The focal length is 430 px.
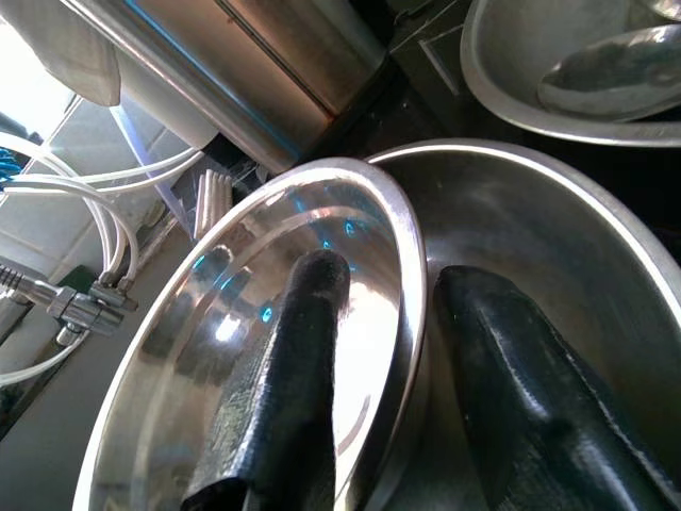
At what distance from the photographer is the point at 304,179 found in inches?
5.84

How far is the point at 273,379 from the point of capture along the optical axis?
0.061m

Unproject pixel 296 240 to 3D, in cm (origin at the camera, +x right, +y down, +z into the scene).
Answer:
(-1.8, -0.4, 16.8)

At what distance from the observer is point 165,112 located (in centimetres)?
35.1

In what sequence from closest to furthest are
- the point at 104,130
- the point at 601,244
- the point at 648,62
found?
1. the point at 601,244
2. the point at 648,62
3. the point at 104,130

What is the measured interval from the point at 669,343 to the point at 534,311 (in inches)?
1.20

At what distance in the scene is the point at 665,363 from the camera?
0.267ft

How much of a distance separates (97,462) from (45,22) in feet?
0.938

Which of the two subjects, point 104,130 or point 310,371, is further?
point 104,130

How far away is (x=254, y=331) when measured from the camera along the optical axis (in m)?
0.179

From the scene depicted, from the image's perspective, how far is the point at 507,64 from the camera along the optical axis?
15.4cm

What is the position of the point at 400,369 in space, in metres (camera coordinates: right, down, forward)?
(0.010, 0.021, 0.075)

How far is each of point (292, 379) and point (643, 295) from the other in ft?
0.234

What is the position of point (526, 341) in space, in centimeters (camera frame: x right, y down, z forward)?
(2.8, 1.4, 6.5)

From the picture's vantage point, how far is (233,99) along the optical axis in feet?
0.827

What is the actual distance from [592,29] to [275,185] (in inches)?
4.72

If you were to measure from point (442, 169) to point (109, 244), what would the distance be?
43.9 cm

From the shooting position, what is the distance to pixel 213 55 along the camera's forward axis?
0.776ft

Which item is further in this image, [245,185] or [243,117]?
[245,185]

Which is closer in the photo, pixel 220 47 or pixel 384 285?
pixel 384 285

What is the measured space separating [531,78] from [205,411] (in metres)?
0.176

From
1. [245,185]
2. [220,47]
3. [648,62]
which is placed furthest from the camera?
[245,185]

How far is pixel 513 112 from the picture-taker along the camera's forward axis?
5.04 inches
